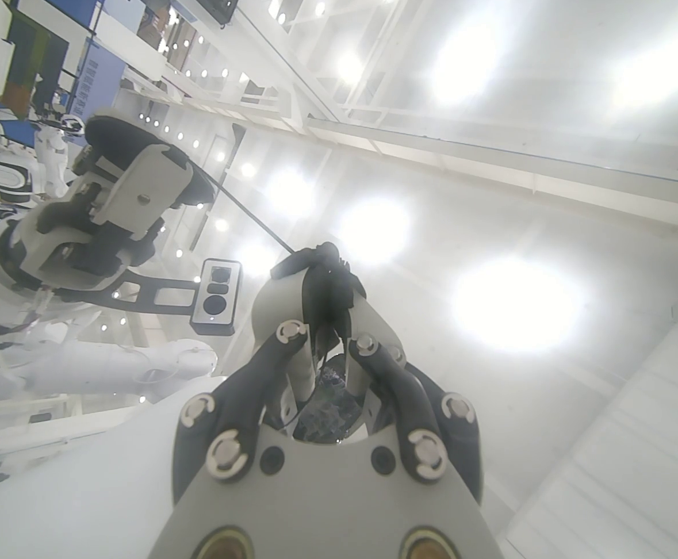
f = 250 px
- distance the spot at (548, 23) and the spot at (574, 478)
A. 343 cm B. 601 cm C. 196 cm D. 112 cm
- A
- Compare the depth of the spot at (512, 410) and the spot at (574, 478). Which is farther?
A. the spot at (574, 478) B. the spot at (512, 410)
- B
- Could you figure out which of the spot at (502, 323) and the spot at (548, 23) is farther away?
A. the spot at (502, 323) B. the spot at (548, 23)
- B
- distance camera the spot at (469, 348)
A. 211 cm B. 114 cm
- A
- Depth reading at the spot at (601, 403)?
A. 427 cm B. 696 cm C. 262 cm D. 161 cm
- D
- The spot at (506, 497): more than 77 cm from the lens or not?
A. No B. Yes
- B
